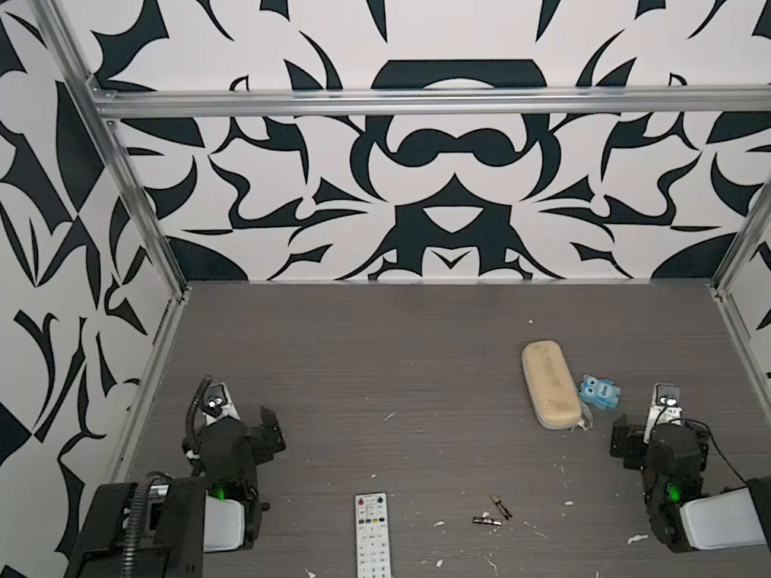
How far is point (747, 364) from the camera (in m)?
1.153
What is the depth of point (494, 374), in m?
1.078
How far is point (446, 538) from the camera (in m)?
0.887
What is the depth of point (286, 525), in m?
0.900
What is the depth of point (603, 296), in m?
1.256
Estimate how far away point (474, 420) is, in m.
1.032
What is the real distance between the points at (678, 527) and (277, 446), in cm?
58.3
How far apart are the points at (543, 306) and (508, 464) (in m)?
0.419
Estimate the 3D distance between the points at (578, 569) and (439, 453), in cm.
28.1
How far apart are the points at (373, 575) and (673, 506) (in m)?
0.419
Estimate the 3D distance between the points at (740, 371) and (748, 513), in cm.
61.2
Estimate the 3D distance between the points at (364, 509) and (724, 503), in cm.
50.5
